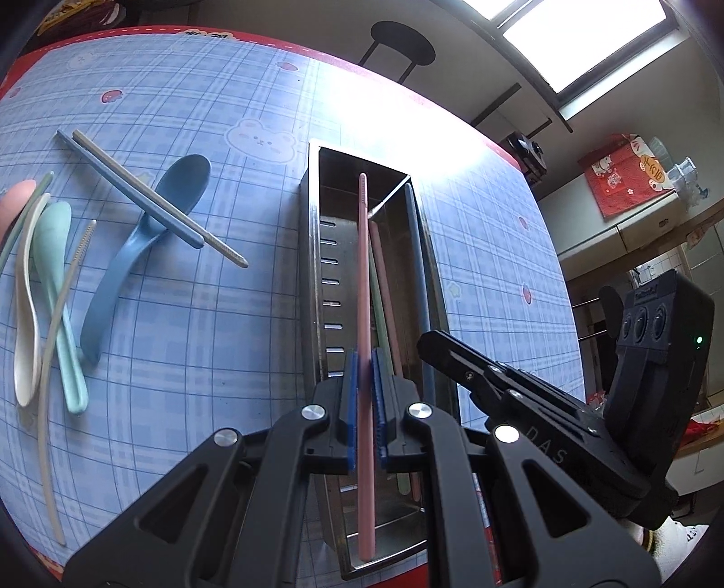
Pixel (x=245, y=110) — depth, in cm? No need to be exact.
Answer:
Roughly 21 cm.
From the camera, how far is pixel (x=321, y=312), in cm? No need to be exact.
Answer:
About 14 cm from the camera.
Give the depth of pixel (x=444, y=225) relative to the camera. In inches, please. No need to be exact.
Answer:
Pixel (x=444, y=225) sits about 11 in away.
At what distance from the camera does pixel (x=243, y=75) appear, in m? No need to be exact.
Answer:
The camera is 0.23 m from pixel (x=243, y=75).
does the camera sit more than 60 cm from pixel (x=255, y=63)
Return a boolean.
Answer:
false
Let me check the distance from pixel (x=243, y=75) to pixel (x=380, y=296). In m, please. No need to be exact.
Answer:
~0.29 m
